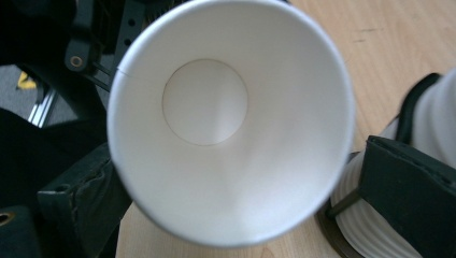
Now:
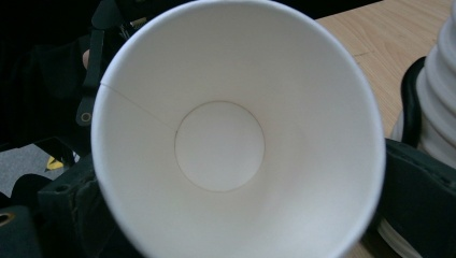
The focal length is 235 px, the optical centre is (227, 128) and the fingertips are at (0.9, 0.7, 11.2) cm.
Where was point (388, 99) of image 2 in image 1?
[381, 87]
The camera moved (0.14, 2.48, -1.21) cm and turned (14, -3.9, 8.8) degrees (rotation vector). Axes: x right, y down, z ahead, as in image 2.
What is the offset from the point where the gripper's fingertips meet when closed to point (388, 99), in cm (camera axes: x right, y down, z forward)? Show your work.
In image 1: (381, 87)
Lens distortion: small
With the camera's turn undone = (381, 87) rotated by (-14, 3.9, -8.8) degrees = (397, 119)
Disparity in y = 119 - 99 = 20 px
Pixels from centre = 119 - 128 = -9 px
Depth = (focal length · move down - pixels from centre · move ahead) / disparity = (235 · 2.48 - (-9) · (-1.21)) / 20 = (582.8 - 10.89) / 20 = 571.91 / 20 = 28.6 cm
Right of the camera ≈ 19.9 cm
Down from the camera ≈ -3.6 cm
From the fingertips = (right, down, depth) - fingertips = (19.9, -3.6, 28.6) - (0.9, 0.7, 11.2) = (19.0, -4.3, 17.4) cm
Is that point where the fingertips would close? no
